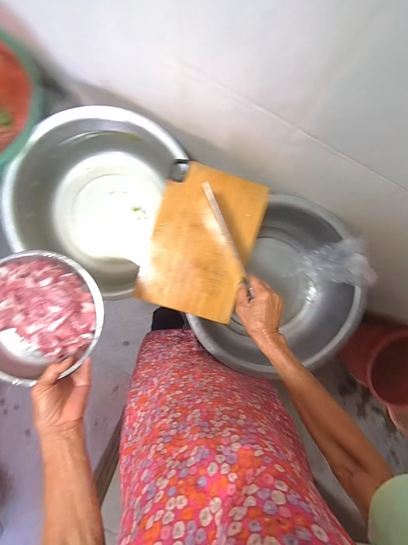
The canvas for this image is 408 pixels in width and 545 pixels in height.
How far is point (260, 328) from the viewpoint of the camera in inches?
16.46

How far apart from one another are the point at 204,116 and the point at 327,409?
0.549 m

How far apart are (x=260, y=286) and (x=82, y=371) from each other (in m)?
0.333

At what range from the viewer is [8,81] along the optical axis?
482mm

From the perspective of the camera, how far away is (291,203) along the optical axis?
594mm

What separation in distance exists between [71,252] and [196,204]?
360mm

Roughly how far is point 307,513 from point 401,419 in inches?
77.85

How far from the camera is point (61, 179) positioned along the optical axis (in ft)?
1.940

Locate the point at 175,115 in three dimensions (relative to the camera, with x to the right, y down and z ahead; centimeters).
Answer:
(-6.2, -33.9, 52.8)

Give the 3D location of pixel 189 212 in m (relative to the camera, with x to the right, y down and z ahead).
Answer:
(-0.033, -0.134, 0.549)

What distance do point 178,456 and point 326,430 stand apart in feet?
0.720

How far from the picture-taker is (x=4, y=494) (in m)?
1.206

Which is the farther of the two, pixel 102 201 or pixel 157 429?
pixel 102 201

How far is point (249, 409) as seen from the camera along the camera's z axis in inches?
12.92

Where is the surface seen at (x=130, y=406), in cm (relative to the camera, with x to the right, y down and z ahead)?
(-13.2, 24.1, 44.0)

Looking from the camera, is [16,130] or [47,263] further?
[16,130]

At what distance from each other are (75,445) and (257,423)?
26.3 centimetres

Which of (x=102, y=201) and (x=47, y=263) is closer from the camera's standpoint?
(x=47, y=263)

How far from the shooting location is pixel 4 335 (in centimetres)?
40.1

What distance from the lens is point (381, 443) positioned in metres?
1.259

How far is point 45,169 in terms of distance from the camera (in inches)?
22.38

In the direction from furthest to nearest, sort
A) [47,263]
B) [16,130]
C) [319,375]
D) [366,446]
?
[319,375]
[16,130]
[47,263]
[366,446]

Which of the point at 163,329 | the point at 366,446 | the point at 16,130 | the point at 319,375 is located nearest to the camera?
the point at 366,446
